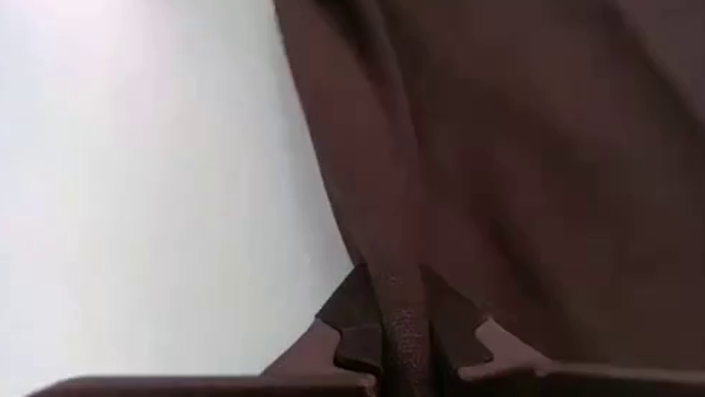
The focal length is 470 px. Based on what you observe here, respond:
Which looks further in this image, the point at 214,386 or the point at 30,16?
the point at 30,16

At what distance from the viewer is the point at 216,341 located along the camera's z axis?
0.586 ft

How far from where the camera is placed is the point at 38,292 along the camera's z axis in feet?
0.66

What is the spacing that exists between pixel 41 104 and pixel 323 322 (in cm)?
25.2

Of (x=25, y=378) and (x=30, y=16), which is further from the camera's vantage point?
(x=30, y=16)

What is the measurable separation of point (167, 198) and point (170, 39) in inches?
3.81

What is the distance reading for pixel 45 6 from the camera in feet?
0.92

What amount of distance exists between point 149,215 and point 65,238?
0.04 metres

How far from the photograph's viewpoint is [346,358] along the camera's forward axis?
0.203 ft

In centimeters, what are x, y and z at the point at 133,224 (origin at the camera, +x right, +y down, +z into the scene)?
(-9.9, 1.2, 20.8)

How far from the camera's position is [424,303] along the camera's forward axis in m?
0.08

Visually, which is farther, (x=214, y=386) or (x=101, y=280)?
(x=101, y=280)

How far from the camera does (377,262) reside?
0.330ft

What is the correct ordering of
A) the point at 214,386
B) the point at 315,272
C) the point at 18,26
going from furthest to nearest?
the point at 18,26 → the point at 315,272 → the point at 214,386

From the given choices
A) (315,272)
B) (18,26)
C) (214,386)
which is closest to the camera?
(214,386)

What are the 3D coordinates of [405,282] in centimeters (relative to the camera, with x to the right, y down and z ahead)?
(1.0, 1.6, 9.1)

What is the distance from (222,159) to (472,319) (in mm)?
164

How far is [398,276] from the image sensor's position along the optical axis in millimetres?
94

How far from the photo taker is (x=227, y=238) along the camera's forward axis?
19.7 centimetres

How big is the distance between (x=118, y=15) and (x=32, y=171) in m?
0.10

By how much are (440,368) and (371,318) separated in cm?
1.4

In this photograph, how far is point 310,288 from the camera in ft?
0.60

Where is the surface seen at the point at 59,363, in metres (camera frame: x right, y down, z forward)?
(-0.120, 0.067, 0.186)
